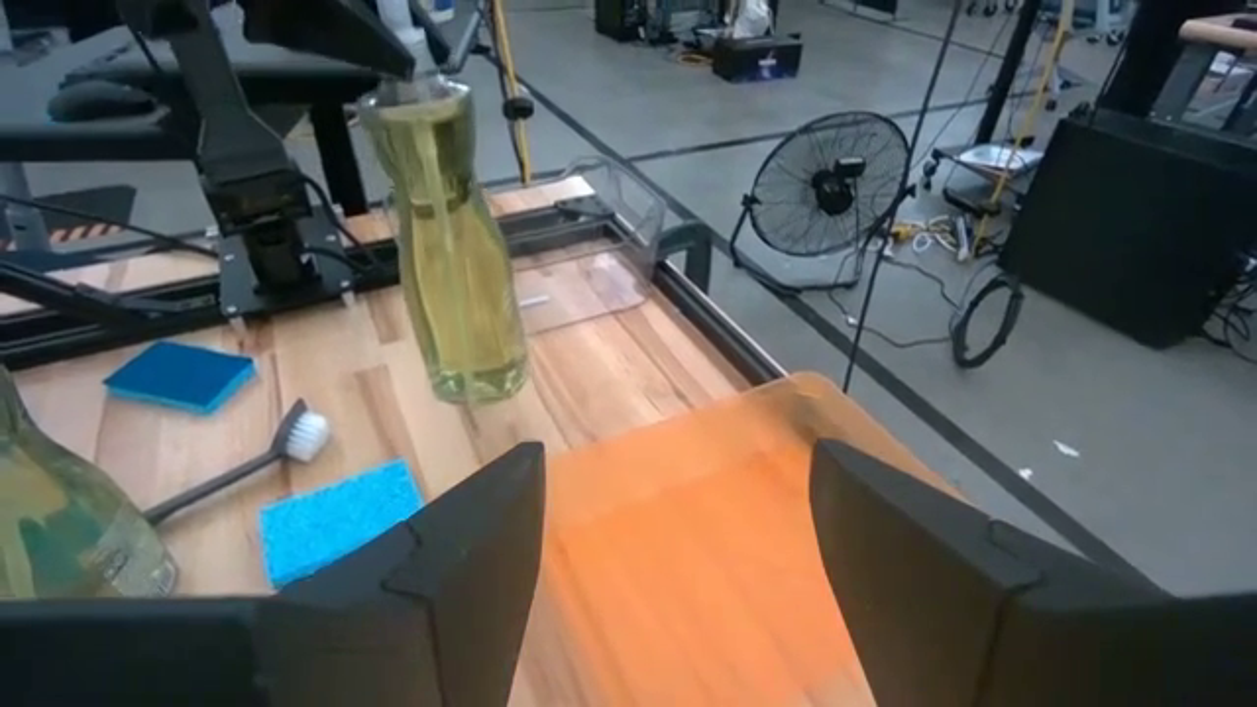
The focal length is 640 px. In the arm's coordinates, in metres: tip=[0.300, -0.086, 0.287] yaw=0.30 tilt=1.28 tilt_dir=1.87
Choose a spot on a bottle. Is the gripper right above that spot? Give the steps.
Bottle: pixel (417, 114)
Going straight down, the gripper lands: below the picture
Offset right in the picture ≈ -0.119 m
Offset up in the picture ≈ 0.266 m
Picture right, in the arm's axes = (cos(yaw), sin(yaw)) = (cos(0.30), sin(0.30)) = (0.955, 0.296)
Picture up, in the arm's axes = (-sin(yaw), cos(yaw)) = (-0.296, 0.955)
Move = offset right * picture right + offset up * picture up = -0.119 * (0.955, 0.296) + 0.266 * (-0.296, 0.955) = (-0.192, 0.219) m
Target = tip + move = (0.300, -0.086) + (-0.192, 0.219) = (0.108, 0.133) m
Distance to move = sqrt((-0.192)^2 + 0.219^2) = 0.291 m
Lined up (within 0.02 m)? 0.291 >= 0.02, so no
